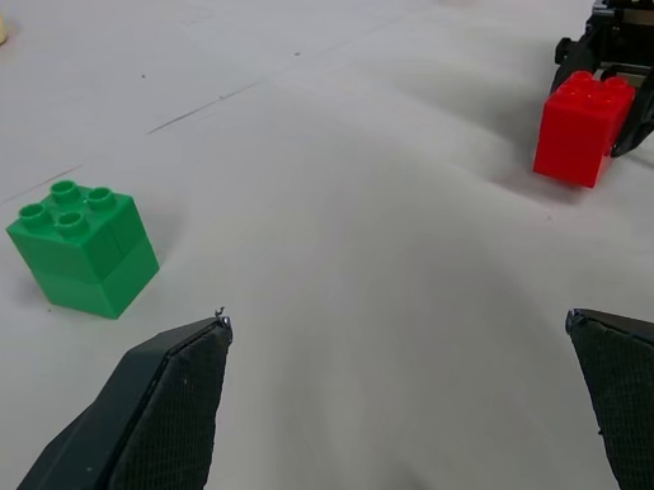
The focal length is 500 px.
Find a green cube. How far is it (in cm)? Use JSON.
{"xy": [84, 249], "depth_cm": 18.7}
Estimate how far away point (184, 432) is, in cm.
7.5
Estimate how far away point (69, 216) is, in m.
0.19
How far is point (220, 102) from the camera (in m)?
0.36
